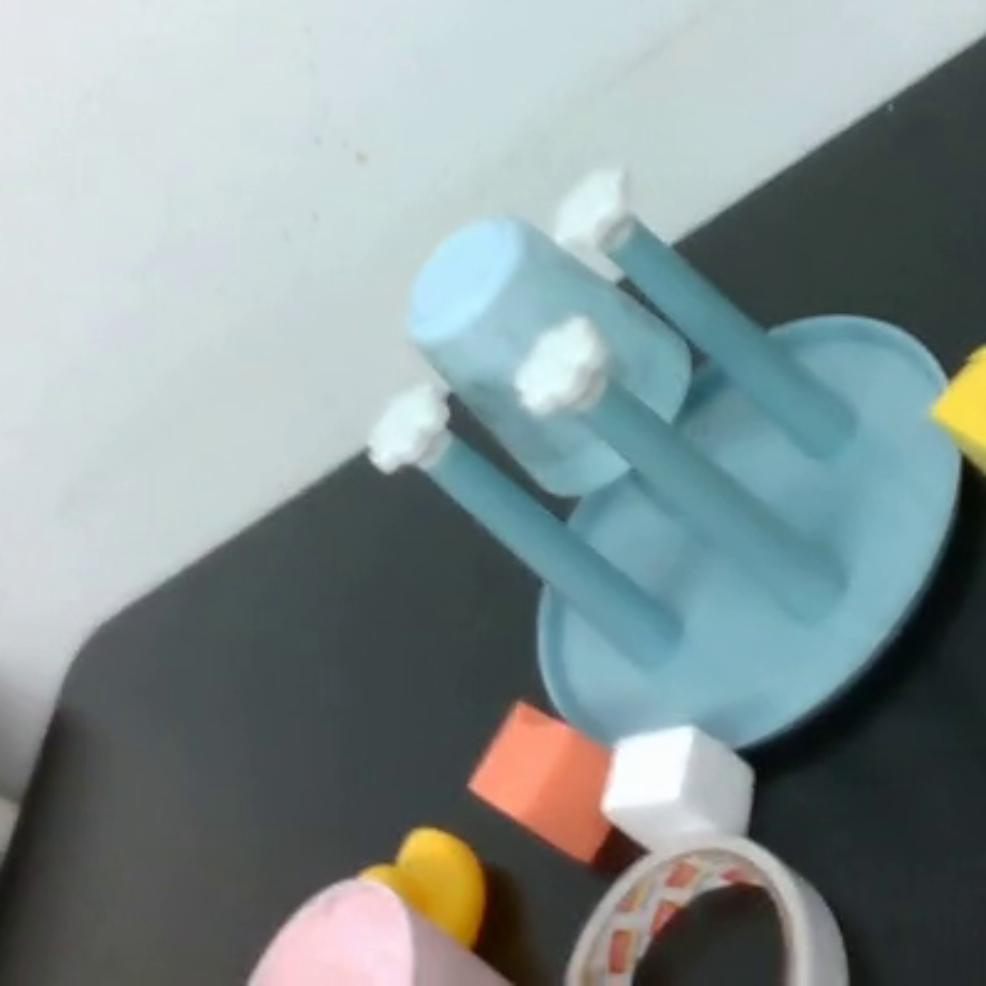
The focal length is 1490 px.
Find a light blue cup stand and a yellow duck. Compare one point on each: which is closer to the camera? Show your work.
Light blue cup stand: pixel (767, 539), depth ≈ 41.2 cm
Yellow duck: pixel (438, 876), depth ≈ 45.6 cm
Depths: 41.2 < 45.6
Closer to the camera: light blue cup stand
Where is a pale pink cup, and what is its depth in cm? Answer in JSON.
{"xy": [354, 935], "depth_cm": 38.4}
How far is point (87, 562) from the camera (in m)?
0.793
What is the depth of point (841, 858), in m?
0.378
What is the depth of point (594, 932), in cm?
39.8
